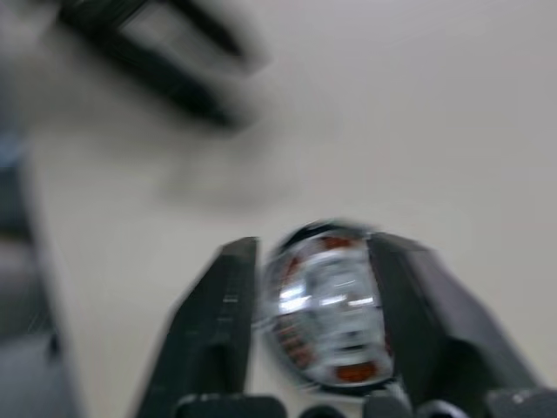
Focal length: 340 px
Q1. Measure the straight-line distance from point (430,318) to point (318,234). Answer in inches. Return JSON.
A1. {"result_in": 4.9}

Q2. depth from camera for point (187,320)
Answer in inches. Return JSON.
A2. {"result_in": 2.5}

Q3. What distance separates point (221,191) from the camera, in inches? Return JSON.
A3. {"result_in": 8.6}

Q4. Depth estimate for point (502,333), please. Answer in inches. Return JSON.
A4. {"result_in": 2.4}

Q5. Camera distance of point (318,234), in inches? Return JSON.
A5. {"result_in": 7.4}

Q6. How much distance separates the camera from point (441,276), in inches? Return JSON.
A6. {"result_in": 2.8}

